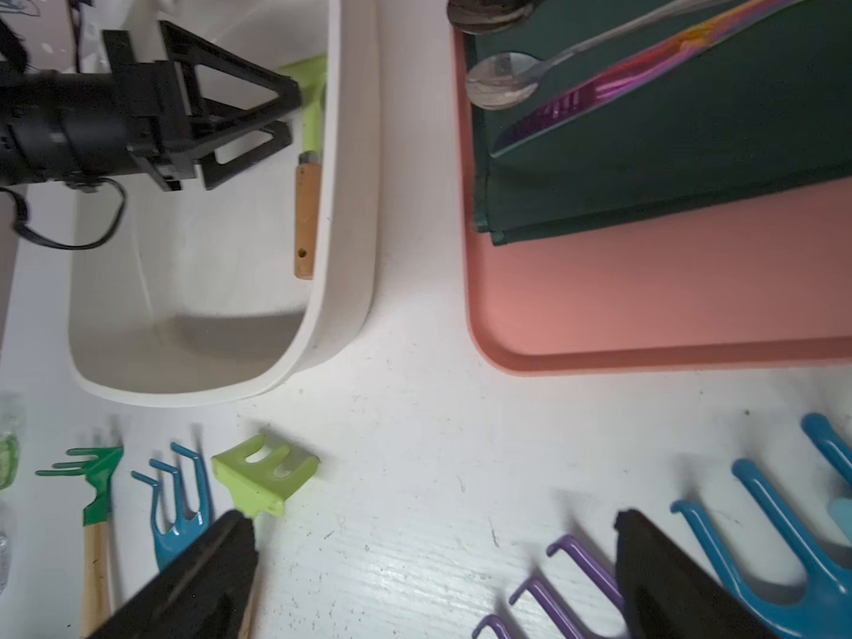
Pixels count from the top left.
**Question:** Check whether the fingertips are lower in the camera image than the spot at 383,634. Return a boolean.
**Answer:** False.

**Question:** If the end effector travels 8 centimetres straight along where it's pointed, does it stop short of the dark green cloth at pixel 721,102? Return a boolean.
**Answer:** true

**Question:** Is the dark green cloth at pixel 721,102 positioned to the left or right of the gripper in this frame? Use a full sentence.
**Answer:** To line up with the dark green cloth at pixel 721,102, the gripper must shift right.

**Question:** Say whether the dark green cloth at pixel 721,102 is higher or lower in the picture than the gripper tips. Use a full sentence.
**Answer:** The dark green cloth at pixel 721,102 is higher in the picture.

